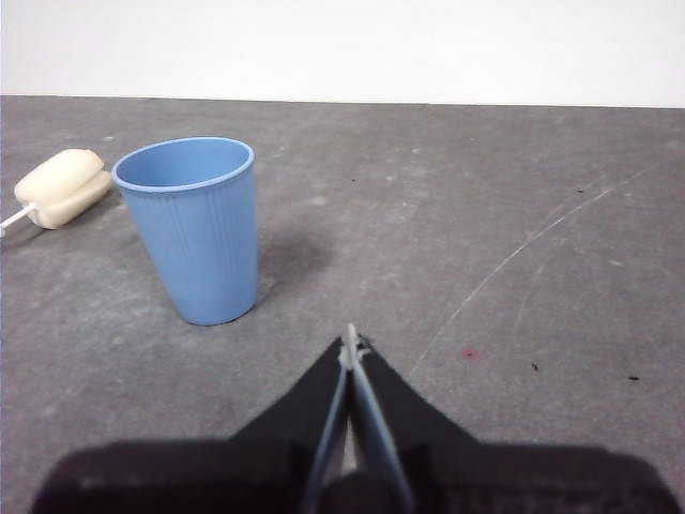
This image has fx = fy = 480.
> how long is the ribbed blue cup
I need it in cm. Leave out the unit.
12
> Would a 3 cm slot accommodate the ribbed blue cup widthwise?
No.
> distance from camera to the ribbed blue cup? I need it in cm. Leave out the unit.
25
